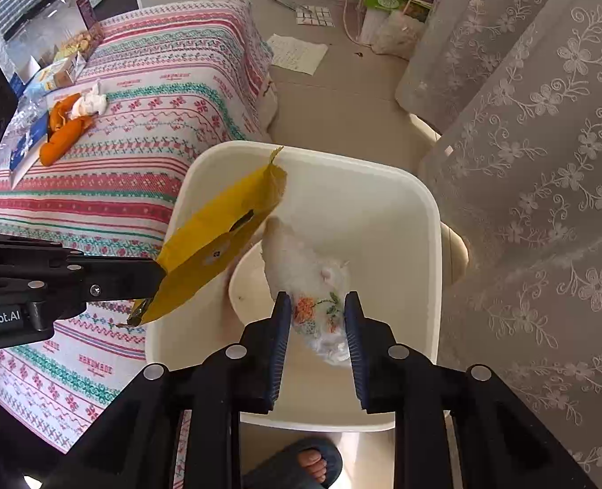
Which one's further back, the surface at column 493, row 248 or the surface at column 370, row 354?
The surface at column 493, row 248.
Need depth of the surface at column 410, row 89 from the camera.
21in.
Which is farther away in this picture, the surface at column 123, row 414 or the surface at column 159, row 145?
The surface at column 159, row 145.
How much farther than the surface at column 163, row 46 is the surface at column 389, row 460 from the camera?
4in.
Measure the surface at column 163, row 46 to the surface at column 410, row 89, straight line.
21in.
